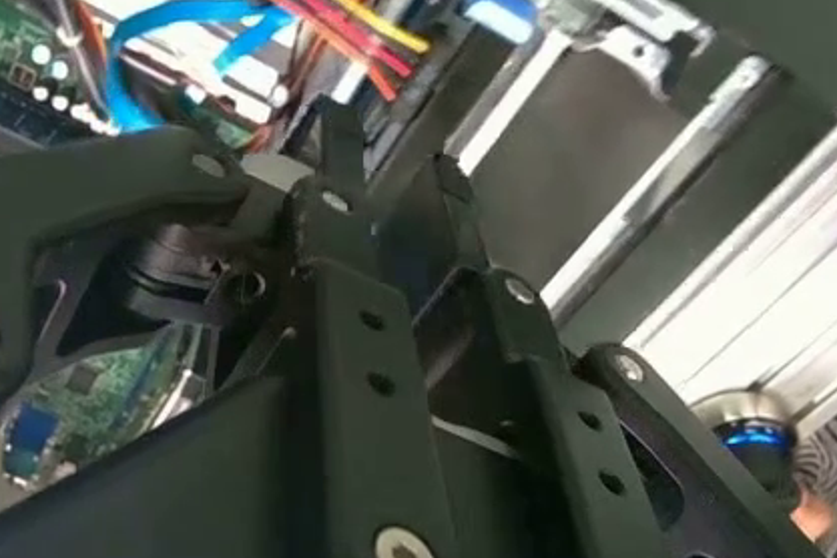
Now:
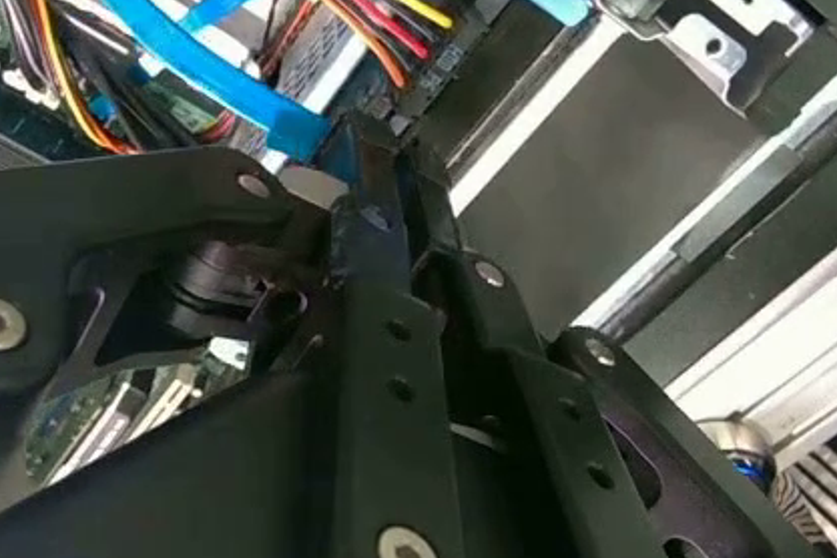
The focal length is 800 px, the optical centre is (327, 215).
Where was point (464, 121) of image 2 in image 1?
[446, 123]
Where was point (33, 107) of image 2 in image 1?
[97, 135]
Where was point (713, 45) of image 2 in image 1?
[638, 50]
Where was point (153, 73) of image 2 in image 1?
[198, 100]
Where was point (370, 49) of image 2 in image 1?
[366, 72]
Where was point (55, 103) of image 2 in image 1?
[115, 130]
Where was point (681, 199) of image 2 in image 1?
[631, 176]
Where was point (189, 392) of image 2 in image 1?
hidden
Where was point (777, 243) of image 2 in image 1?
[707, 207]
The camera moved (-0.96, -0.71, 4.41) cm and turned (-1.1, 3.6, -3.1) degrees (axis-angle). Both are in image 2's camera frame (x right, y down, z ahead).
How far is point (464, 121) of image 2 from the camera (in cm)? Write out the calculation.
In image 1: (446, 123)
Lens distortion: small
With the camera's turn undone = (446, 123) rotated by (1.1, -3.6, 3.1) degrees = (400, 113)
Parallax in x = 400 - 464 = -64 px
Pixels from centre = 400 - 327 = 73 px
Depth = (focal length * move right - pixels from centre * move ahead) / parallax = (800 * (-0.96) - 73 * 4.41) / (-64) = (-768 - 321.93) / (-64) = -1089.93 / (-64) = 17.0 cm
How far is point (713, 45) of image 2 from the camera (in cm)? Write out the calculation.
In image 1: (638, 50)
Lens distortion: small
With the camera's turn undone = (638, 50) rotated by (1.1, -3.6, 3.1) degrees = (591, 53)
Parallax in x = 591 - 713 = -122 px
Pixels from centre = 591 - 327 = 264 px
Depth = (focal length * move right - pixels from centre * move ahead) / parallax = (800 * (-0.96) - 264 * 4.41) / (-122) = (-768 - 1164.24) / (-122) = -1932.24 / (-122) = 15.8 cm
